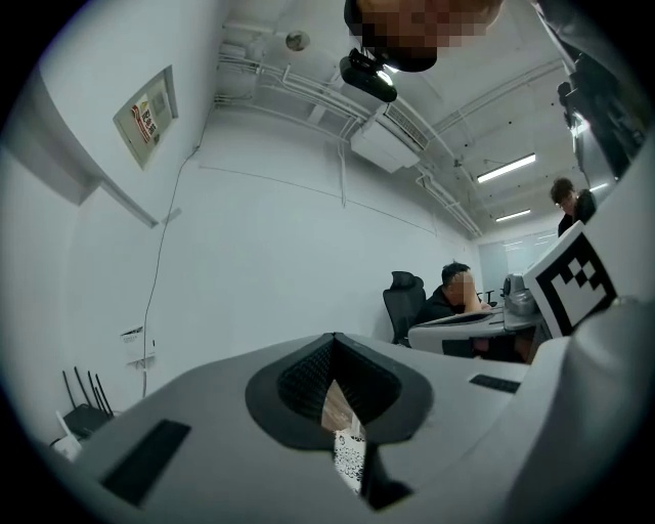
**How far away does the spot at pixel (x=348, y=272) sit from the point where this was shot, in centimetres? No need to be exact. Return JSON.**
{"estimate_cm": 163}

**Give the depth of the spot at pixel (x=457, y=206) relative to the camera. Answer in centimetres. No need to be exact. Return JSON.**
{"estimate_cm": 267}

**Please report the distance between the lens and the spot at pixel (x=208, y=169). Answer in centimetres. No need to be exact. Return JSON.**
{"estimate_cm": 105}

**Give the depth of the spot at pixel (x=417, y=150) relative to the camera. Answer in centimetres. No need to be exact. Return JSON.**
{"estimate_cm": 164}

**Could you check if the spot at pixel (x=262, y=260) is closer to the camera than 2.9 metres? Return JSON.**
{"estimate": true}

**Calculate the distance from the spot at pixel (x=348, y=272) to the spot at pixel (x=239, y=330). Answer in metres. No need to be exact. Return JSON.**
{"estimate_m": 1.15}

